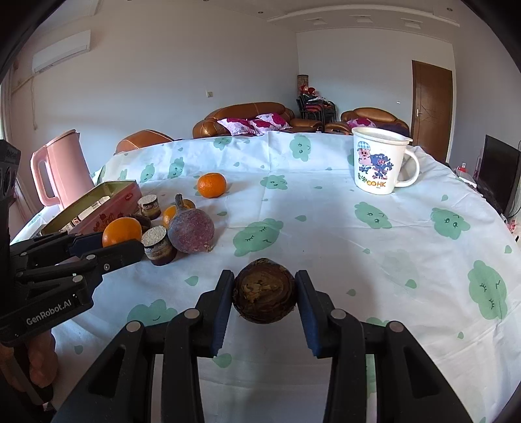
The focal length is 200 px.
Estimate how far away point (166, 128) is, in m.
2.19
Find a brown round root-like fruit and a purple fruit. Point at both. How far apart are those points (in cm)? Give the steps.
Brown round root-like fruit: pixel (264, 288), depth ≈ 10.1 cm
Purple fruit: pixel (190, 229), depth ≈ 17.7 cm
Offset in the image plane ≈ 7.3 cm
Depth offset = 17.7 - 10.1 = 7.6 cm
Distance = √(offset in the image plane² + depth offset²) = √(7.3² + 7.6²) = 10.5 cm
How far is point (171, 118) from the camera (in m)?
2.18
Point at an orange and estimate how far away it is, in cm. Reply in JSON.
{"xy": [210, 184], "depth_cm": 29.3}
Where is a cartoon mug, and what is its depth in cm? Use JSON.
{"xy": [380, 150], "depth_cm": 23.8}
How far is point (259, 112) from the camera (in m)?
2.88
